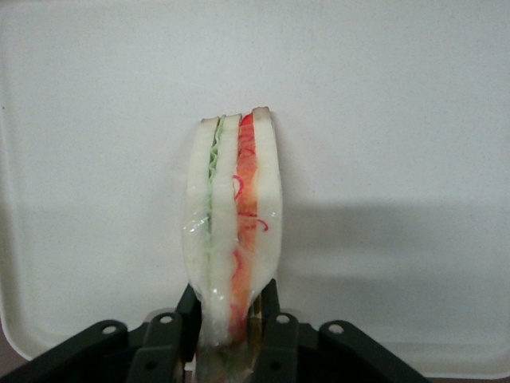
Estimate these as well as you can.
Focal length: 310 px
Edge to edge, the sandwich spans 0.045 metres.
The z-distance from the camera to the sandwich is 0.134 metres.
